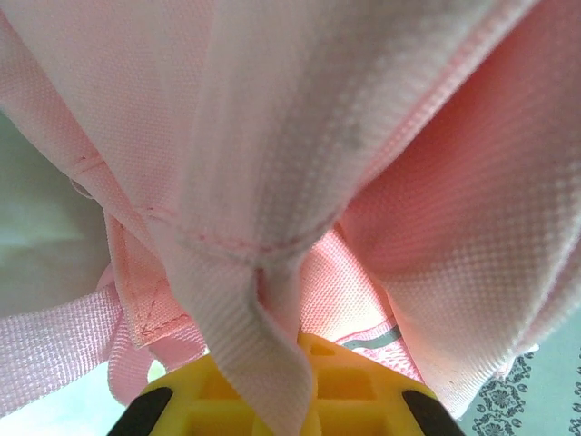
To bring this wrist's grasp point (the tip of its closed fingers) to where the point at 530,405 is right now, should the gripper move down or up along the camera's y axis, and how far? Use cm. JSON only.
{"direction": "down", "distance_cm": 28.9}

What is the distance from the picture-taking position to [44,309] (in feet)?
0.355

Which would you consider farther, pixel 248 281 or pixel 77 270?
pixel 77 270

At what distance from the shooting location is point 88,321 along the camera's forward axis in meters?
0.112

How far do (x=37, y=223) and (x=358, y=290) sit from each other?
0.315ft

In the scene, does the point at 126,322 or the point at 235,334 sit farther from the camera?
the point at 126,322

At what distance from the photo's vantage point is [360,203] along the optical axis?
72 millimetres

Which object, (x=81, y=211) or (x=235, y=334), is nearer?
(x=235, y=334)

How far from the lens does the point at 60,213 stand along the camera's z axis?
0.109 m

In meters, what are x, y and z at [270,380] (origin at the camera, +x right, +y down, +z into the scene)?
(-0.003, 0.028, 0.062)

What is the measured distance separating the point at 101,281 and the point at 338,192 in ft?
0.324

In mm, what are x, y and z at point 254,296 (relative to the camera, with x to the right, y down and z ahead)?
(-5, 13, 60)

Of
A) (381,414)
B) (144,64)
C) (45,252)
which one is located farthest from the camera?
(45,252)

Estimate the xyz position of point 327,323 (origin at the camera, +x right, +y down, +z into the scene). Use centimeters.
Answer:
(1.3, 3.1, 10.6)

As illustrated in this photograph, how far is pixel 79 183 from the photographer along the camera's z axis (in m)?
0.104

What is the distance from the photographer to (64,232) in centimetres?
11.1

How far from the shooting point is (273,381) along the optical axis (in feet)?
0.203

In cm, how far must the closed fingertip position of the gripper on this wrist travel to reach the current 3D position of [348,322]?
2.3

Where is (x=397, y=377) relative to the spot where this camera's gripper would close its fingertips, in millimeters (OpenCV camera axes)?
(21, -4, -26)

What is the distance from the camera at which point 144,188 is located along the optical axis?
0.288ft

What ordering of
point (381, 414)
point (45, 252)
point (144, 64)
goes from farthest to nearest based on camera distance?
1. point (45, 252)
2. point (144, 64)
3. point (381, 414)

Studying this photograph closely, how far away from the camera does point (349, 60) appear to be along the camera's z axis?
44 mm

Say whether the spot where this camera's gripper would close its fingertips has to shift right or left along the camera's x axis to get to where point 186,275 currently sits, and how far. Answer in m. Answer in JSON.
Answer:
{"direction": "left", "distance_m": 0.019}

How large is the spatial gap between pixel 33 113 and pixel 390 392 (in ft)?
0.375

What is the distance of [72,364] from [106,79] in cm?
8.7

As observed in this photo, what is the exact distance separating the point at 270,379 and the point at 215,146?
41 millimetres
